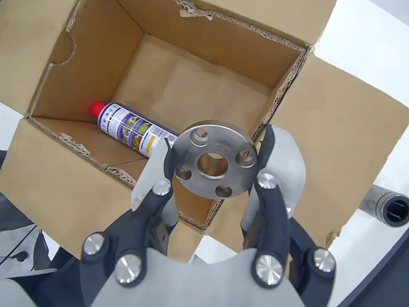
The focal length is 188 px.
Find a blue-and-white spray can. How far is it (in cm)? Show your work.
Position in the image: (135, 127)
Endpoints: (123, 143), (138, 114)
Size in pixels = sqrt((138 - 123)^2 + (143 - 114)^2) = 33 px
True size ≈ 5.9 cm
Distance = focal length * true size / size in pixels = 188 * 5.9 / 33 = 33.6 cm
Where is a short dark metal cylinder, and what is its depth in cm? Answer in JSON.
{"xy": [388, 207], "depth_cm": 27.2}
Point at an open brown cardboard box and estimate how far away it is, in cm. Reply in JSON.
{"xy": [197, 70], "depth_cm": 36.6}
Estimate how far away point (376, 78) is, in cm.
31.6
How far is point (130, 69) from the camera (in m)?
0.39
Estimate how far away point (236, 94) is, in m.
0.35
